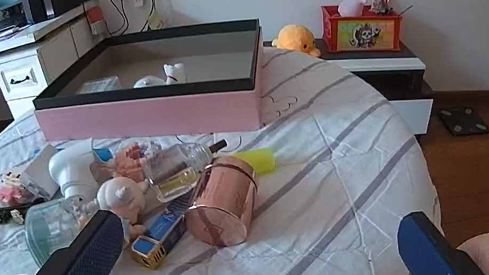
If the photo is trimmed a little at a time from the bottom, which of the rose-gold jar or the yellow plush gets cut off first?
a) the yellow plush b) the rose-gold jar

b)

Excluding the object nearer the left edge of the view, which one remains, the rose-gold jar or the yellow plush?
a) the rose-gold jar b) the yellow plush

b)

If the rose-gold jar and the yellow plush were lined up directly in front of the lens without changing how far each is from it, which would be at least partly hidden, the rose-gold jar or the yellow plush?
a) the rose-gold jar b) the yellow plush

b)

Is it true or false that the yellow plush lies on the side of the rose-gold jar opposite the right?
a) false b) true

a)

Would the camera flash's light be weaker by the time it reached the rose-gold jar than at the yellow plush?
a) yes b) no

b)

